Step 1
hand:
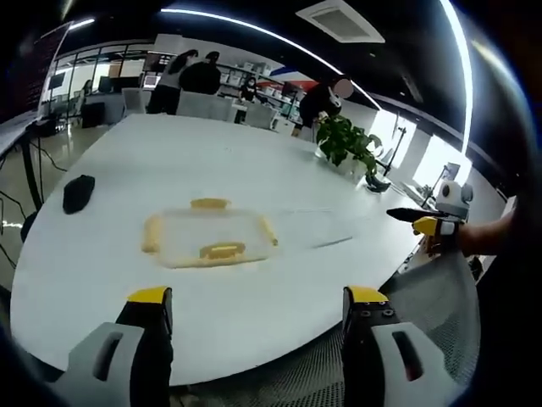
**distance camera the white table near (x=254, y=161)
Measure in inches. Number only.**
23

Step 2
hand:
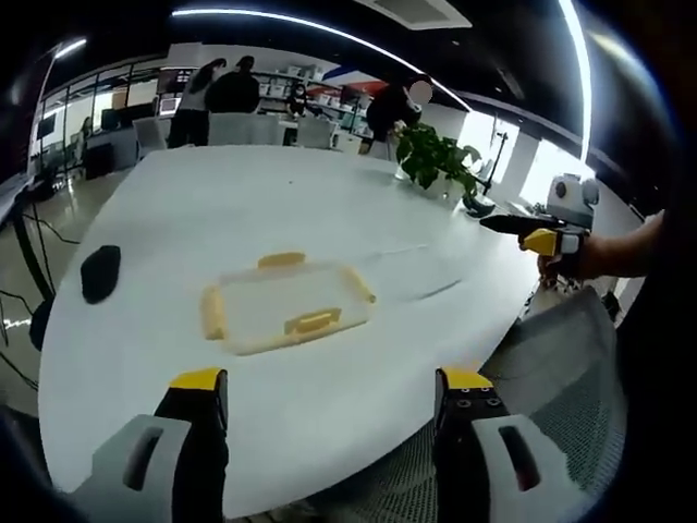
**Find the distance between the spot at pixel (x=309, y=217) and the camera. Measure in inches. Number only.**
18

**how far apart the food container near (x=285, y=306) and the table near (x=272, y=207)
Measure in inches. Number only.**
10

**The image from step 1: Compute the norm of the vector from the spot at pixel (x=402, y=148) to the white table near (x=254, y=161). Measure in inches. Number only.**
227

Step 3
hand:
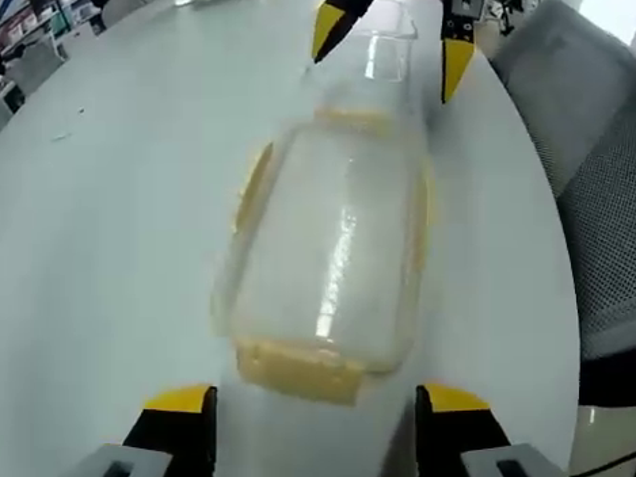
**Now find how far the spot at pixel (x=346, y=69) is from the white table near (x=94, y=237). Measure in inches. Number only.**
12

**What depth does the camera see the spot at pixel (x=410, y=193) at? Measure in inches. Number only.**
7

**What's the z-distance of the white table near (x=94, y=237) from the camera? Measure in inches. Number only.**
7

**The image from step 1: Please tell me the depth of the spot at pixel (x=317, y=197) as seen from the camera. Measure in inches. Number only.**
20

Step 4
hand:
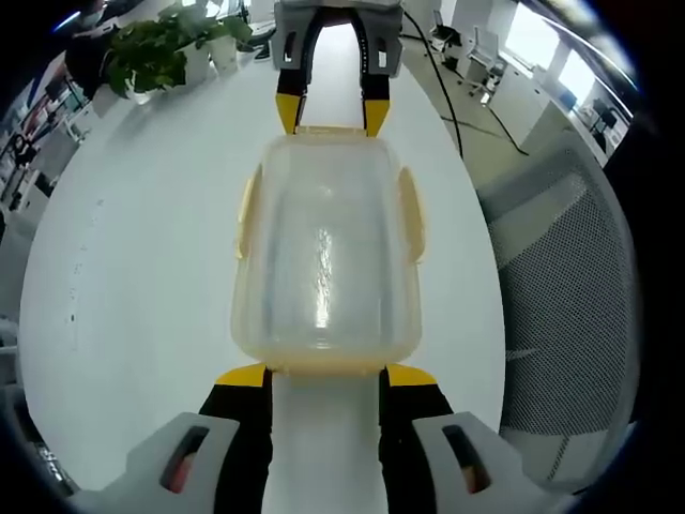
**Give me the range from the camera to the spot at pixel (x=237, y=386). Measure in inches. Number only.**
3

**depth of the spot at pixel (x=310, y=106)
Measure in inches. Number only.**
12

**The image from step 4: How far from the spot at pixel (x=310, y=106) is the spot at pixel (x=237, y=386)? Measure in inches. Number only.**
15

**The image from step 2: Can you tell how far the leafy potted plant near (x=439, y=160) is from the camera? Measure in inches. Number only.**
30

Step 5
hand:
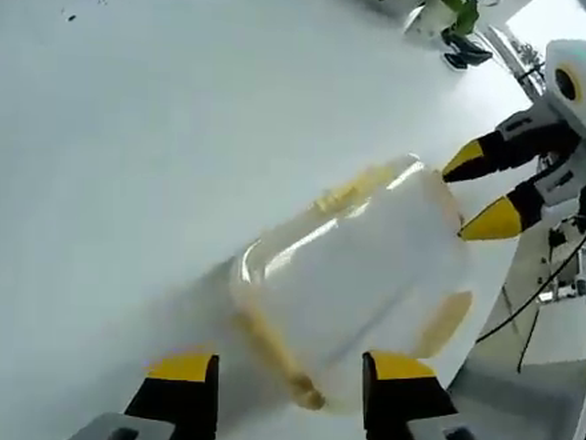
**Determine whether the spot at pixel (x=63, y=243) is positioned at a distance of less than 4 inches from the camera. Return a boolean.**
False

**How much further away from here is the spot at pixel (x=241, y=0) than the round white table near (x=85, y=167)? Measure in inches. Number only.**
5

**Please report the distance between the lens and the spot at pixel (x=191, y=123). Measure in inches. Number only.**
8

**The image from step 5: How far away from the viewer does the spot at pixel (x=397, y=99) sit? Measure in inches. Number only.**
14

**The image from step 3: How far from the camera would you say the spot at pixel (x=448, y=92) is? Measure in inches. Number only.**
6

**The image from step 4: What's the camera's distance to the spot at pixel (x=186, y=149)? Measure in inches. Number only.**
10

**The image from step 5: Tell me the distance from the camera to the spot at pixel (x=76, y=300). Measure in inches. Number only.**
6

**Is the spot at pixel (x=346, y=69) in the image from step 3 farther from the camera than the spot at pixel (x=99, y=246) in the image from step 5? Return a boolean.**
True

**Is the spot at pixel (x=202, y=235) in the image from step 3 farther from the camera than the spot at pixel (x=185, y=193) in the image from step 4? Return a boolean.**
False

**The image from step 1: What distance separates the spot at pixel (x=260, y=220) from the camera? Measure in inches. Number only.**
13

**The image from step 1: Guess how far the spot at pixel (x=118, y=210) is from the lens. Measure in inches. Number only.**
9

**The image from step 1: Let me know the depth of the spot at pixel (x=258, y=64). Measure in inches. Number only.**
181

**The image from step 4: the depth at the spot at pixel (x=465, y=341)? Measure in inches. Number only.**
7

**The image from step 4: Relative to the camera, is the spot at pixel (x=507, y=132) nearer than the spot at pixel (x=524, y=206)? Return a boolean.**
False

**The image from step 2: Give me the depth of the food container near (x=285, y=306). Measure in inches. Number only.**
10

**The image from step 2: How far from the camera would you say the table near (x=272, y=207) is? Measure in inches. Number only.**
18

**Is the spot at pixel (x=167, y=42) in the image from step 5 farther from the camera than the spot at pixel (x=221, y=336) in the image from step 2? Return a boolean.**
True

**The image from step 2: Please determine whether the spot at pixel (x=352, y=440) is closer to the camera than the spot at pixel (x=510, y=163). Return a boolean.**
True

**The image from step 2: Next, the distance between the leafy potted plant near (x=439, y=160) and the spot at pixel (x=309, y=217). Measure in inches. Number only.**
24

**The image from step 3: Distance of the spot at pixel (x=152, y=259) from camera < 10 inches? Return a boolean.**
True

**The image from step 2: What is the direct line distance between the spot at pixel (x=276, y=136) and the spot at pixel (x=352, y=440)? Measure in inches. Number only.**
63

